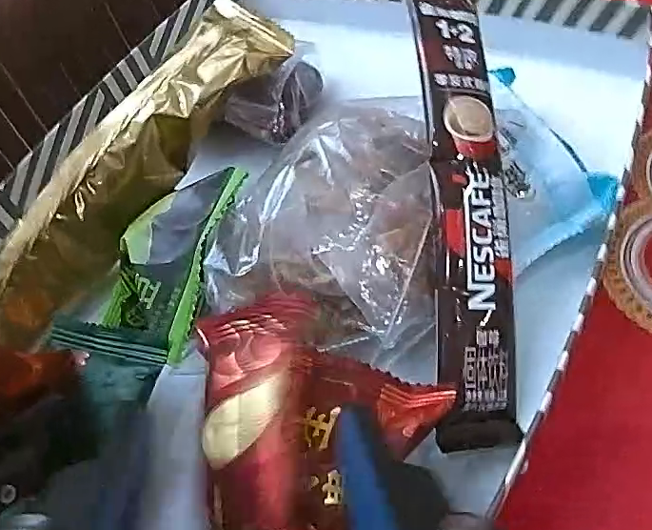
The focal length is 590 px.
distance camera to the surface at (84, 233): 202 millimetres.
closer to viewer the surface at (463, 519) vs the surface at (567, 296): The surface at (463, 519).
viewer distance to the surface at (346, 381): 141 millimetres.
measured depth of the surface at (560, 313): 168 millimetres.
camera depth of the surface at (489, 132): 165 millimetres.
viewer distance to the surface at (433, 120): 164 millimetres.
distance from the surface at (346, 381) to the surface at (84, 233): 119 millimetres.
